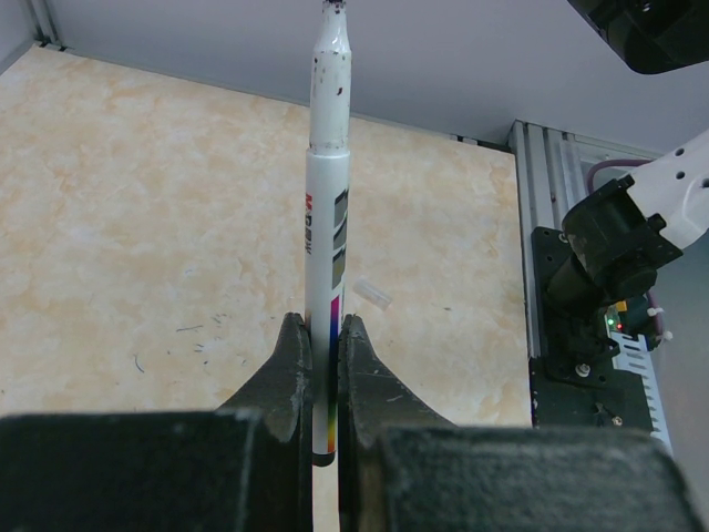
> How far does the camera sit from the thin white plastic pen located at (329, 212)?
Around 10.9 centimeters
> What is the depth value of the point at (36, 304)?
Around 43.1 centimeters
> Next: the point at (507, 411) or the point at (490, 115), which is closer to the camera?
The point at (507, 411)
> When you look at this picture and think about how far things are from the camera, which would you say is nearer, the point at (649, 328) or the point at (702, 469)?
The point at (702, 469)
